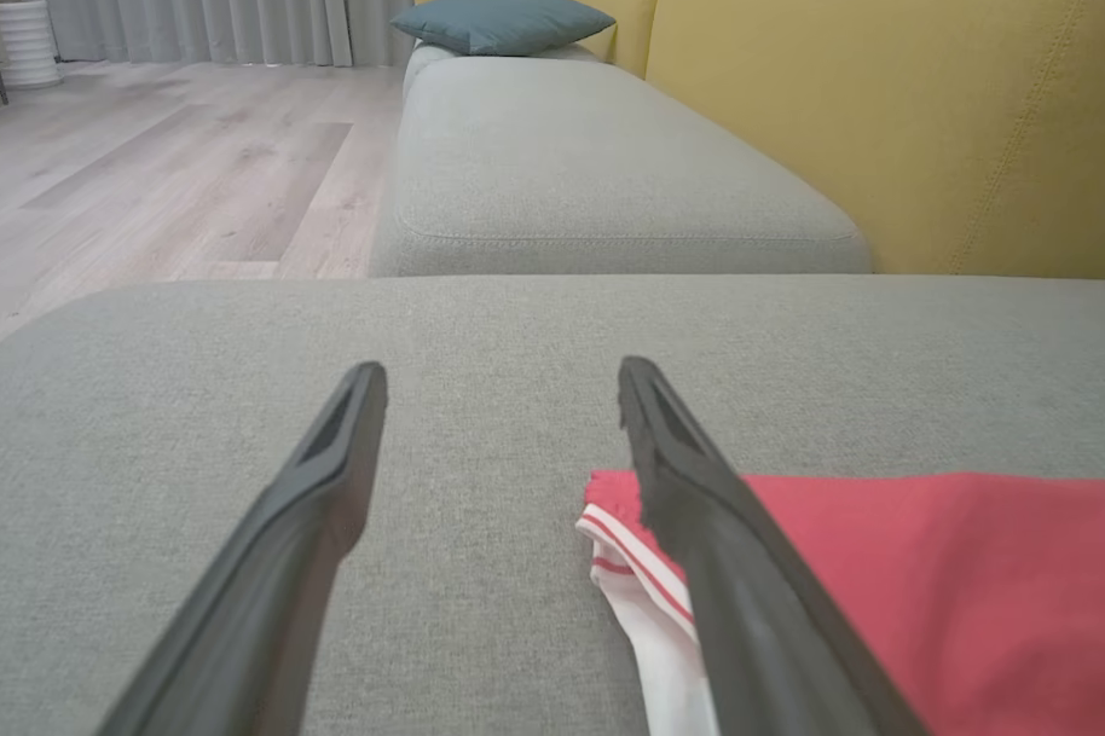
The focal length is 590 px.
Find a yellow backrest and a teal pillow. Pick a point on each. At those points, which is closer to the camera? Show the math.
Yellow backrest: at (990, 61), depth ≈ 55.4 cm
Teal pillow: at (502, 21), depth ≈ 155.6 cm
Comparison: 55.4 < 155.6
Answer: yellow backrest
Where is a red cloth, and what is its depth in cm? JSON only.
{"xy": [1045, 619], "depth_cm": 16.8}
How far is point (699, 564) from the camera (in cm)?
7.4
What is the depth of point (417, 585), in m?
0.22
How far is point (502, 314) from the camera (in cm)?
38.9
